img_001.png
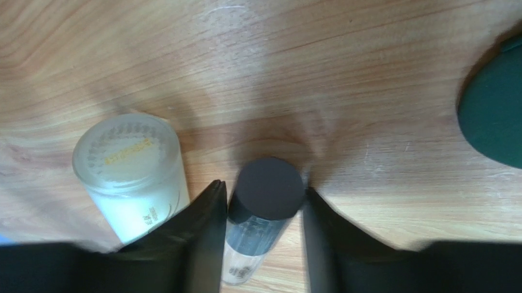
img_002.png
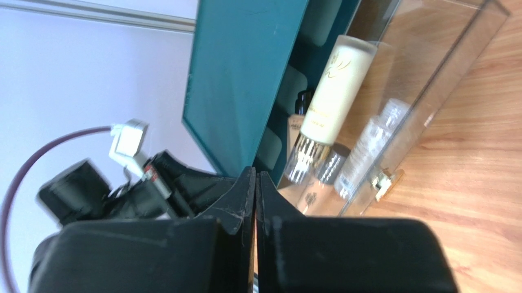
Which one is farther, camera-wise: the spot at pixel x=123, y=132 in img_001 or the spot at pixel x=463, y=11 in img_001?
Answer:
The spot at pixel x=123, y=132 in img_001
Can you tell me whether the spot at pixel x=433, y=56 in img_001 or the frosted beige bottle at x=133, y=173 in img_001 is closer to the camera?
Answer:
The spot at pixel x=433, y=56 in img_001
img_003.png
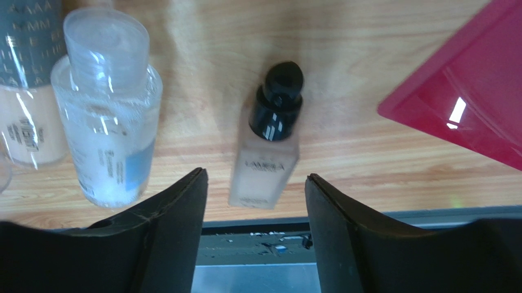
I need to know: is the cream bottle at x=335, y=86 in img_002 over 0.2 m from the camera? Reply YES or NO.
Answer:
YES
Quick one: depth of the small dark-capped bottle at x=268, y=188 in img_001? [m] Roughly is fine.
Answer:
Roughly 0.13 m
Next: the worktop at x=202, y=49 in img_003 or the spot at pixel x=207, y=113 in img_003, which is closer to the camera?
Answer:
The worktop at x=202, y=49 in img_003
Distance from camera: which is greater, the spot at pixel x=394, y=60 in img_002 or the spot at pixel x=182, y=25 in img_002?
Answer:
The spot at pixel x=182, y=25 in img_002
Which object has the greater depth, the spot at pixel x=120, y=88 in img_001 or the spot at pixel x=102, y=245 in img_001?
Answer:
The spot at pixel x=102, y=245 in img_001
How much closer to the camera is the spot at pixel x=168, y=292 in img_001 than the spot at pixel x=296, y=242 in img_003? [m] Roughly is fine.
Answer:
0.26 m
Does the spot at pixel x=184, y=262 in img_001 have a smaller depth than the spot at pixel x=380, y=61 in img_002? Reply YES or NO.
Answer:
YES
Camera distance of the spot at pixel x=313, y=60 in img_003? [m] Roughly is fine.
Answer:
Roughly 0.13 m
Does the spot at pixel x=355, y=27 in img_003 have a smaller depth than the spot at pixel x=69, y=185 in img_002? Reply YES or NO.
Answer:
YES
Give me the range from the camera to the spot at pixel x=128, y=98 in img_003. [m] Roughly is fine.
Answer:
Roughly 0.11 m
